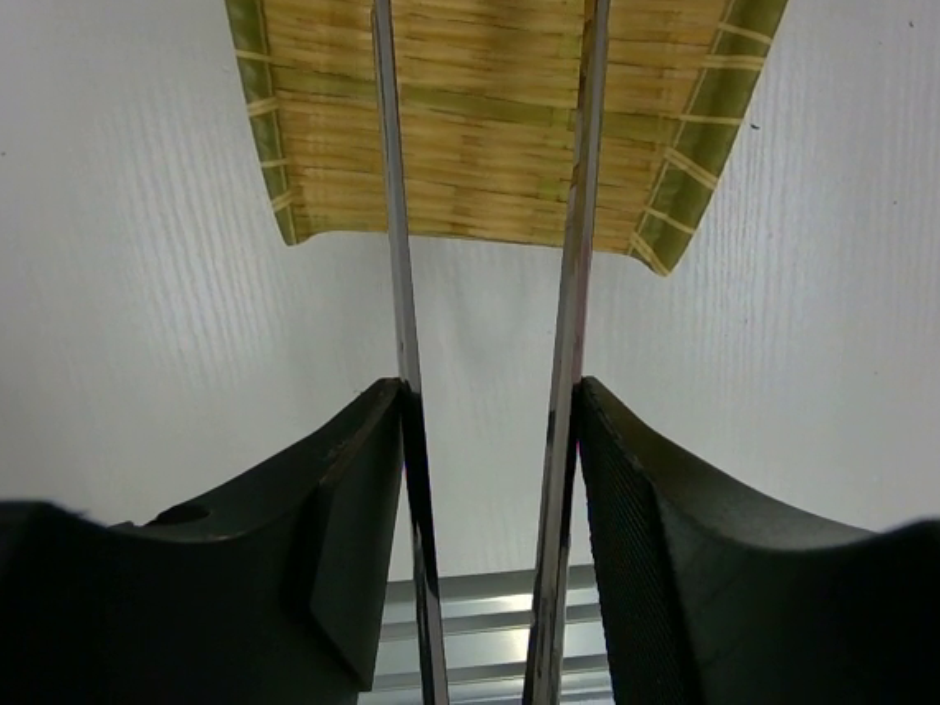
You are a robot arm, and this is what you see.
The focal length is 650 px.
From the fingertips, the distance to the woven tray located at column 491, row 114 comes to 0.095 meters.
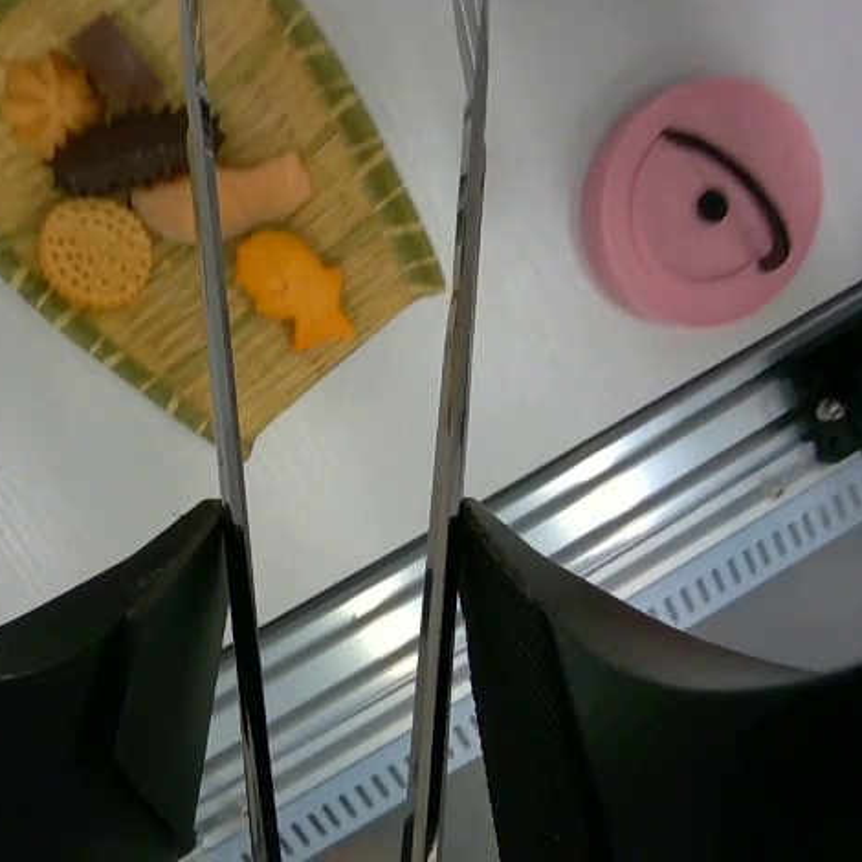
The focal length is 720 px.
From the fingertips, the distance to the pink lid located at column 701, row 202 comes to 0.305 meters.
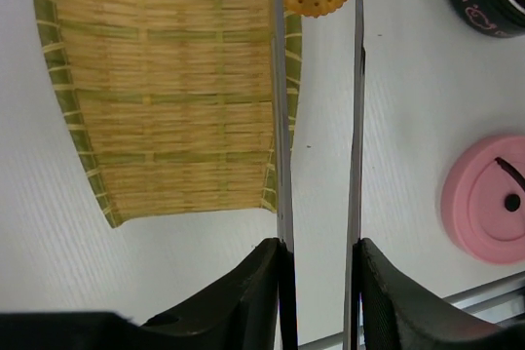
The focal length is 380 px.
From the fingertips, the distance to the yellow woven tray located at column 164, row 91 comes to 0.199 meters.
